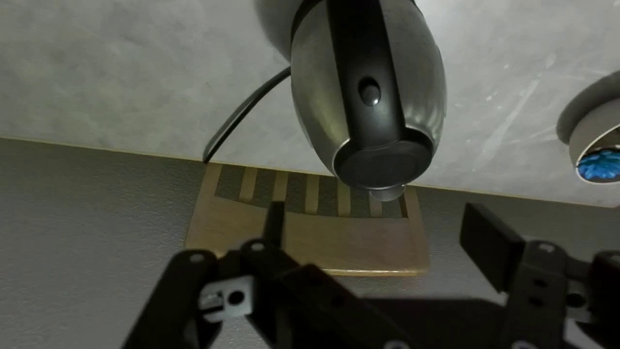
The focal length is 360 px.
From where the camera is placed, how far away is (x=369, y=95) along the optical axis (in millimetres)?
244

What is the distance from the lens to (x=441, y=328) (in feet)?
0.28

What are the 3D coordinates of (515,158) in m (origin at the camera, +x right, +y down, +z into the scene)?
(0.353, -0.031, 0.613)

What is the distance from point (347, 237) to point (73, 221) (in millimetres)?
461

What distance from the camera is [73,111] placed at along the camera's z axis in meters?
0.53

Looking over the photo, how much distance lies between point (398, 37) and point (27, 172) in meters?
0.67

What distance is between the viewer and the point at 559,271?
10.1 centimetres

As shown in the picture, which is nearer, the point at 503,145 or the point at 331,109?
the point at 331,109

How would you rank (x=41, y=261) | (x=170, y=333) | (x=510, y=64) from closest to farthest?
(x=170, y=333) → (x=510, y=64) → (x=41, y=261)

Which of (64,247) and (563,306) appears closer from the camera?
(563,306)

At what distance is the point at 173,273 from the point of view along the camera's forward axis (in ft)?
0.34

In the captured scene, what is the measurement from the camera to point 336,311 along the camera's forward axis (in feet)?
0.27

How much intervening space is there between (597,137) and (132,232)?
2.322 ft

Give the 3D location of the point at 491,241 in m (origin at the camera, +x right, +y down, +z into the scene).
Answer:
(0.070, 0.025, 0.137)

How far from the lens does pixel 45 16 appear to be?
1.392 feet

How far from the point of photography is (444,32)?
0.45 metres

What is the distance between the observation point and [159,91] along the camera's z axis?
50.4cm

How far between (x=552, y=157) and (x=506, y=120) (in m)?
0.14

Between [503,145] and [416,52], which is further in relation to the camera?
[503,145]

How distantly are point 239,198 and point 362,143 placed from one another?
0.36 metres

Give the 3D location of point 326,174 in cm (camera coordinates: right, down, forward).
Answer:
(2.9, -0.2, 63.4)

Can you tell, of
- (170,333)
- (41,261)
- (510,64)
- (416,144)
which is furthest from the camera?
(41,261)

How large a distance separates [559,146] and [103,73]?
2.326ft
